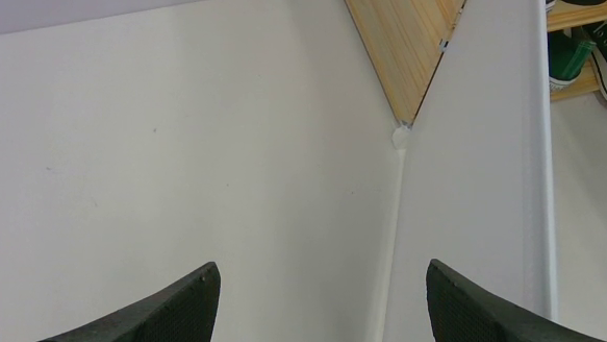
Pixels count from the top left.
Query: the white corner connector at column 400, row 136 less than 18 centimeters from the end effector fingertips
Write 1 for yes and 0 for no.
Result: 0
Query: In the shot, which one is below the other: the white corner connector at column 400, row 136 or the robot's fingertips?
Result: the robot's fingertips
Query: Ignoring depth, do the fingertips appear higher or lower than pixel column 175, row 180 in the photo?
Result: lower
